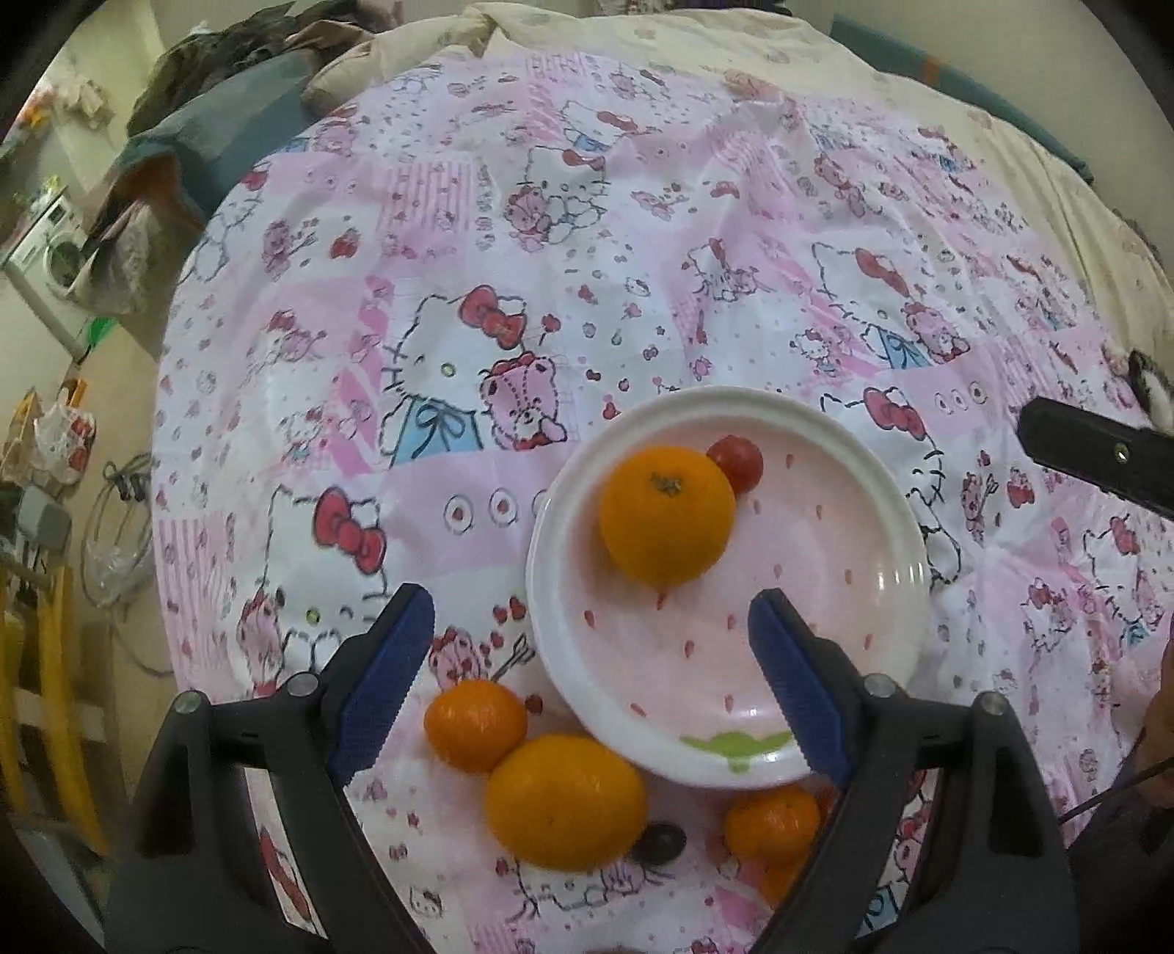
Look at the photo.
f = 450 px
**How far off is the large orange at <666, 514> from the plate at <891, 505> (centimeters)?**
13.3

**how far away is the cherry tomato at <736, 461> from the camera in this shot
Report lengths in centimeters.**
21.7

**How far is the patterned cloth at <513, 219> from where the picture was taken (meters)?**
0.338

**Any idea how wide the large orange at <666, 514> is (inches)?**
2.4

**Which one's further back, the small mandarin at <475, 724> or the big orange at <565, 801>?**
small mandarin

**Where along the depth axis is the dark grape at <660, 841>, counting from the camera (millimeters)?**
151

